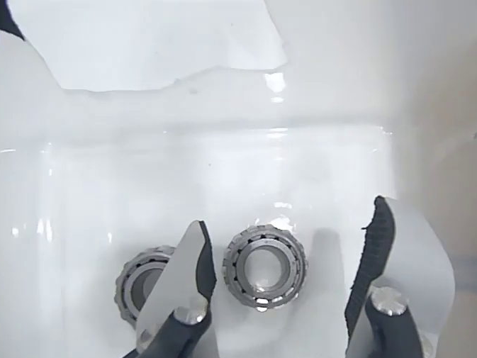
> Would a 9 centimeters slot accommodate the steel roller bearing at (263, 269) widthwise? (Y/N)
Y.
